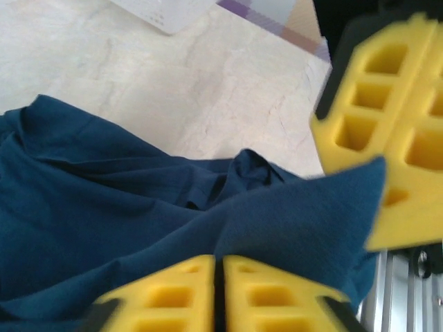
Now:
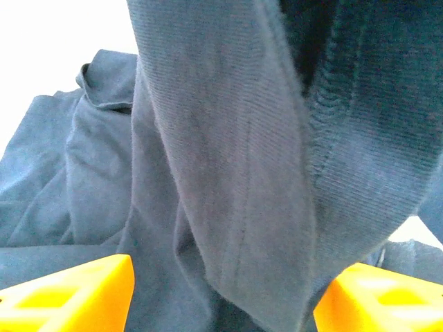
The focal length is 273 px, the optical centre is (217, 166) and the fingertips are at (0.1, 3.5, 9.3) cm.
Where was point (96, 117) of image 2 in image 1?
[28, 164]
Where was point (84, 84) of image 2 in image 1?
[19, 126]
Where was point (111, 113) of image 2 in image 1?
[48, 166]
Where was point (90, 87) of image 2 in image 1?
[25, 132]
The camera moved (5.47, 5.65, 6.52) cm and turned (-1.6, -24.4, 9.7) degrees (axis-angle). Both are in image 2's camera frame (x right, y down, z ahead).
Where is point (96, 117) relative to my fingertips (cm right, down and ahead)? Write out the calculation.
Same point in image 1: (28, 164)
Lens distortion: small
Corrected for the turn = (28, 164) rotated by (1.6, 24.4, -9.7) degrees = (168, 175)
Shift in x = 168 − 96 = 72 px
Pixels from centre = 168 − 217 = -49 px
Depth = (focal length × move right − pixels from centre × move ahead) / shift = (273 × 5.47 − (-49) × 6.52) / 72 = (1493.31 − (-319.48)) / 72 = 1812.79 / 72 = 25.2 cm
Right of the camera = (x − centre x) × depth / focal length = (96 − 217) × 25.2 / 273 = -11.2 cm
Down from the camera = (y − centre y) × depth / focal length = (117 − 166) × 25.2 / 273 = -4.5 cm
Offset = (right, down, depth) − fingertips = (-11.2, -4.5, 25.2) − (0.1, 3.5, 9.3) = (-11.3, -8.0, 15.9) cm
Between the fingers? no
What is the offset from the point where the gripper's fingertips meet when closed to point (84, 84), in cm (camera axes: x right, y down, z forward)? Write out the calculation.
Same point in image 1: (19, 126)
Lens distortion: small
Corrected for the turn = (19, 126) rotated by (1.6, 24.4, -9.7) degrees = (157, 145)
Shift in x = 157 − 84 = 73 px
Pixels from centre = 157 − 217 = -60 px
Depth = (focal length × move right − pixels from centre × move ahead) / shift = (273 × 5.47 − (-60) × 6.52) / 73 = (1493.31 − (-391.2)) / 73 = 1884.51 / 73 = 25.8 cm
Right of the camera ≈ -12.8 cm
Down from the camera ≈ -7.9 cm
Offset = (right, down, depth) − fingertips = (-12.8, -7.9, 25.8) − (0.1, 3.5, 9.3) = (-12.9, -11.4, 16.5) cm
Between the fingers? no
